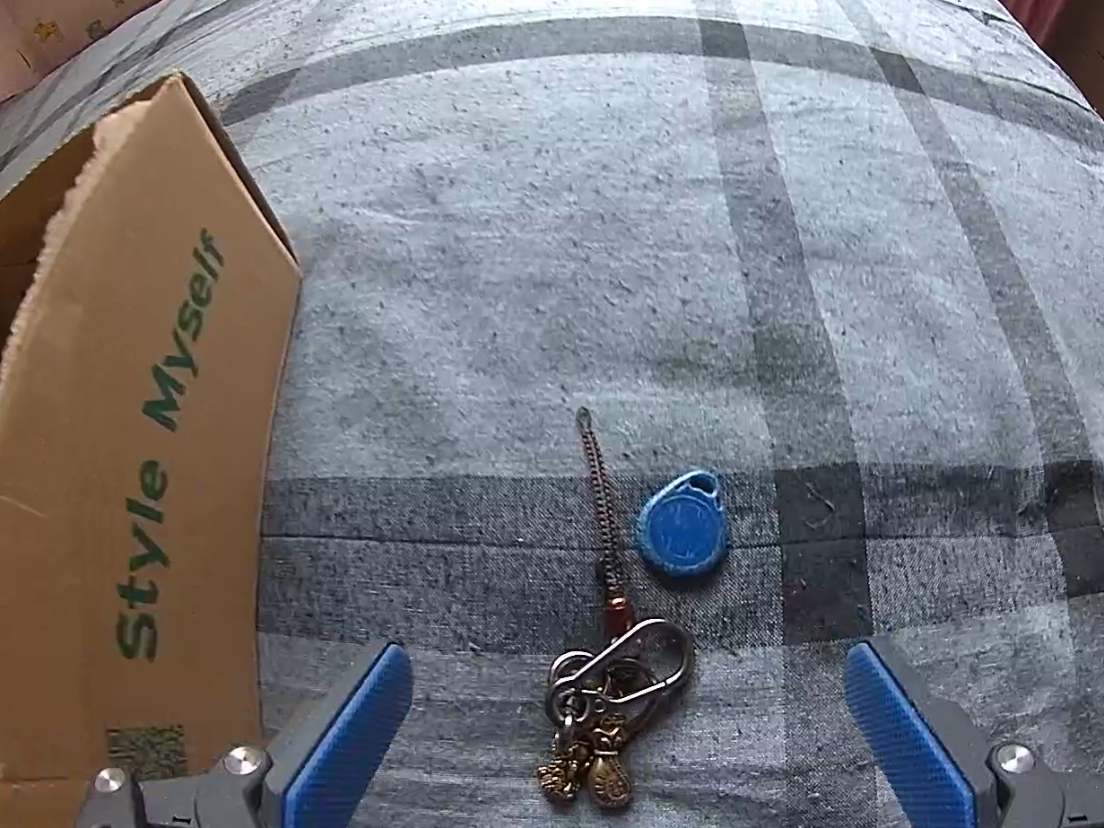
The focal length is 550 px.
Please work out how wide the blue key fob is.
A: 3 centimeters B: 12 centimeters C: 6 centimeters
A
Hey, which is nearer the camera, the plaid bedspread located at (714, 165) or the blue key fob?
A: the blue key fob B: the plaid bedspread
A
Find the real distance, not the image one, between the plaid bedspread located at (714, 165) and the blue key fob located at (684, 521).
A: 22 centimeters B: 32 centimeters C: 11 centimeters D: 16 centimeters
D
